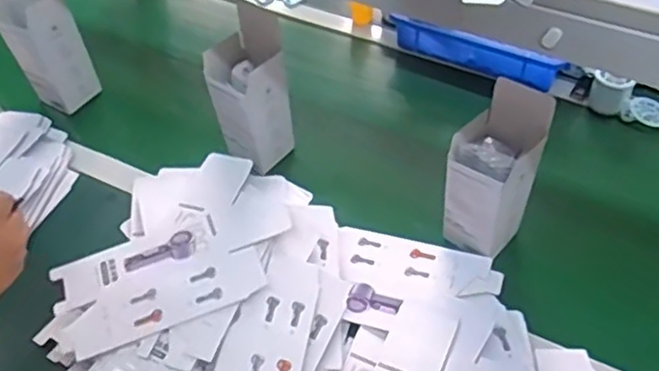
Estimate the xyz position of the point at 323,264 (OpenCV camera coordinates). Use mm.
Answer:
(-8, 95, 813)

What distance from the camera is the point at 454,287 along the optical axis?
81.3cm

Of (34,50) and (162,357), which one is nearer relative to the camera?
(162,357)

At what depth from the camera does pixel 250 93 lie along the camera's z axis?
33.50 inches

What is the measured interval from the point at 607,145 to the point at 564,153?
0.216 feet

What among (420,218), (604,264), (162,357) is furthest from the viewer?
(420,218)

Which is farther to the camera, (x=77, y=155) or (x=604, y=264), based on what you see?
(x=77, y=155)

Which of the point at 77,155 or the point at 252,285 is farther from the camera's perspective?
the point at 77,155

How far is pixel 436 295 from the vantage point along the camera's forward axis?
0.81 m

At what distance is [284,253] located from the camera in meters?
0.81

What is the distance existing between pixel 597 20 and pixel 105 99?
82.8 cm

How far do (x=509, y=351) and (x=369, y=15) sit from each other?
0.61 metres

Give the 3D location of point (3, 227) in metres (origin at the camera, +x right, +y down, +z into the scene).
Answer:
(-0.374, 0.048, 0.775)

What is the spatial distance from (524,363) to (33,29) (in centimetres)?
78.6

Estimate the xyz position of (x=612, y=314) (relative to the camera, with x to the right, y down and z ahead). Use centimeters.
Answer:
(34.3, 15.6, 81.9)

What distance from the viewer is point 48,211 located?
3.141 ft

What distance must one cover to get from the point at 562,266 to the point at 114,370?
1.811ft

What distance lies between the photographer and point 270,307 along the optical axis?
2.524 feet

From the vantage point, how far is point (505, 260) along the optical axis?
858 mm

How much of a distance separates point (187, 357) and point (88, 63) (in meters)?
0.53

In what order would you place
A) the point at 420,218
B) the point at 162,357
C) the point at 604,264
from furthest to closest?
the point at 420,218 → the point at 604,264 → the point at 162,357

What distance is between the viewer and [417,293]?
81.2 centimetres

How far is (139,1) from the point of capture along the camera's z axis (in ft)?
3.96
